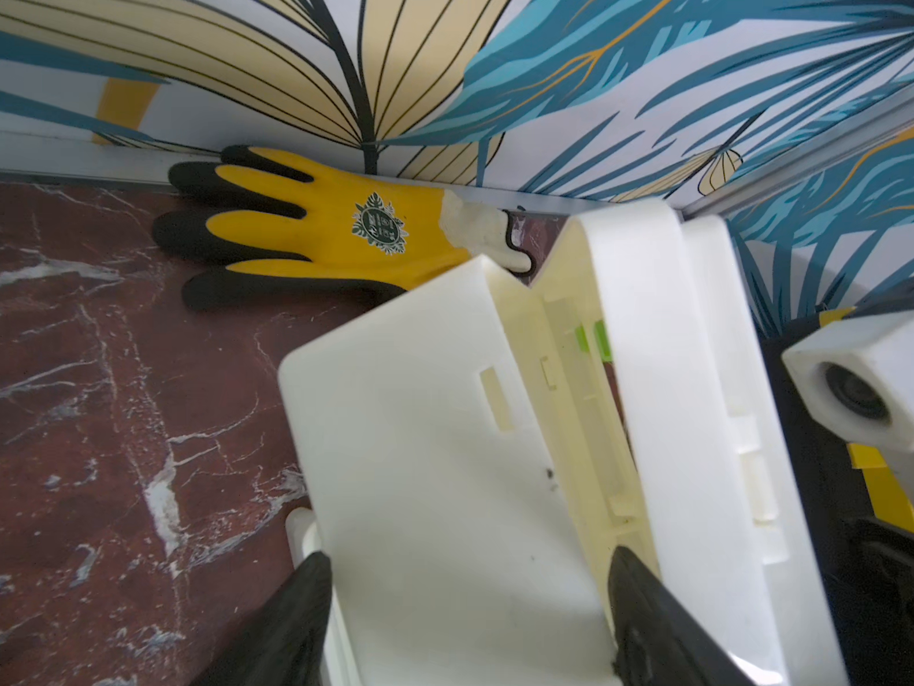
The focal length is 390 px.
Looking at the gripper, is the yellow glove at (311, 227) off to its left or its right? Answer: left
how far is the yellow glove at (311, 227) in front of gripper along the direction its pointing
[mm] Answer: about 184 mm
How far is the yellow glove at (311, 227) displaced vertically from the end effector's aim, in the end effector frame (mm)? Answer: 41 mm up
